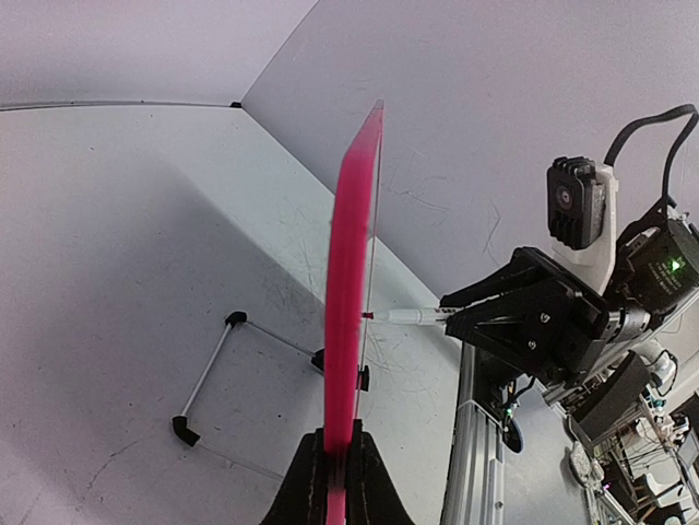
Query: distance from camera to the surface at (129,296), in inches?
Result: About 12.0 inches.
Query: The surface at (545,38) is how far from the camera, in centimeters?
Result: About 58.6 centimeters.
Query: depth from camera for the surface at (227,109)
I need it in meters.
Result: About 0.748 meters.
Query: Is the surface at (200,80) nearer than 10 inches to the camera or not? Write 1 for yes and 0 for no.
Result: 0
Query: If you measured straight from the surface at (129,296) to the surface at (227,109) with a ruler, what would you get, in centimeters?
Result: About 57.1 centimeters.
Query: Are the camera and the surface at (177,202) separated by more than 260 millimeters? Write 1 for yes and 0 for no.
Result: 1
